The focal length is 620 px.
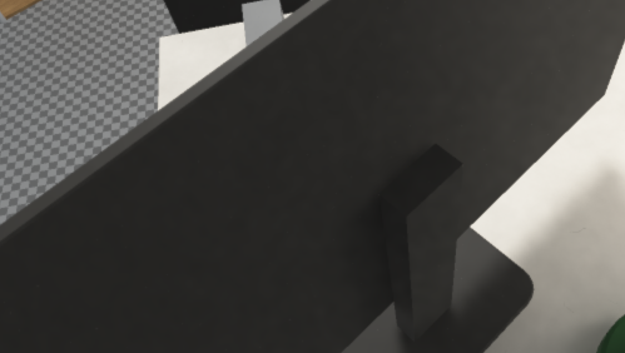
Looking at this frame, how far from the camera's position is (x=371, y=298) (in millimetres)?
532

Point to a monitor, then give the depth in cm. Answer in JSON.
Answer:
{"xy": [274, 213], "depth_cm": 33.6}

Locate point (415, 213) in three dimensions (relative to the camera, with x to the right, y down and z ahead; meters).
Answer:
(0.068, 0.024, 0.404)

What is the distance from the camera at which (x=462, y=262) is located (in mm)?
659

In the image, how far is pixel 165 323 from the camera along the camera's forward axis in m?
0.33

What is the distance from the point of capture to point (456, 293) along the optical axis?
64.2 cm

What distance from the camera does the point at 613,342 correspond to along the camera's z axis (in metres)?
0.57

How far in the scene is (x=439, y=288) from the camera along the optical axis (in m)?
0.56

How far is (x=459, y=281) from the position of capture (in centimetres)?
64.8

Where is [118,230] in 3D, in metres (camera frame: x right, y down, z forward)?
(-0.078, 0.022, 0.260)

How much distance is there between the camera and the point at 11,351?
261 mm
